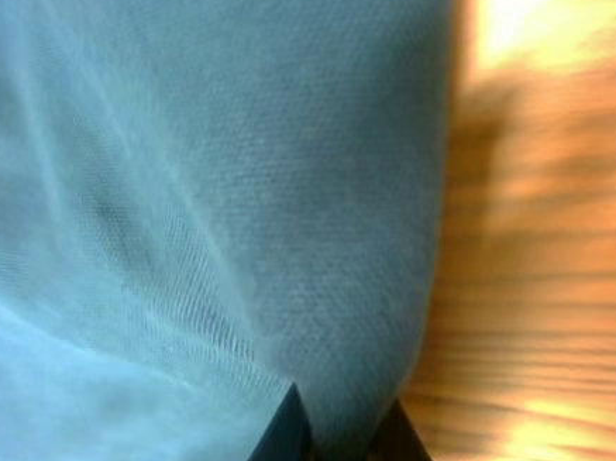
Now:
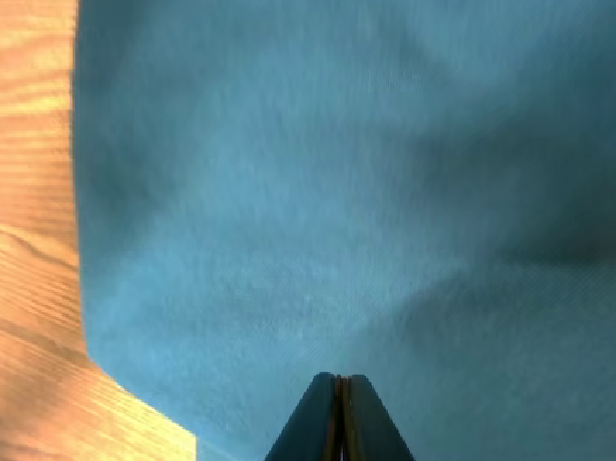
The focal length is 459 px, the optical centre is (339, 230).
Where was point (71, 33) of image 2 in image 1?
out of view
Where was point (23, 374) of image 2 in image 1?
out of view
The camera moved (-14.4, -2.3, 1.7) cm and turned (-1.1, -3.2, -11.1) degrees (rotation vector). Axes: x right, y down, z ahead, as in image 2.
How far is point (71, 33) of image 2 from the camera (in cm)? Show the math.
Same point in image 1: out of view, so can't triangulate
Estimated depth ≈ 23.9 cm
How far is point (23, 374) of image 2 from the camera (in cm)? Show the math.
Same point in image 1: out of view, so can't triangulate
Estimated depth ≈ 32.6 cm
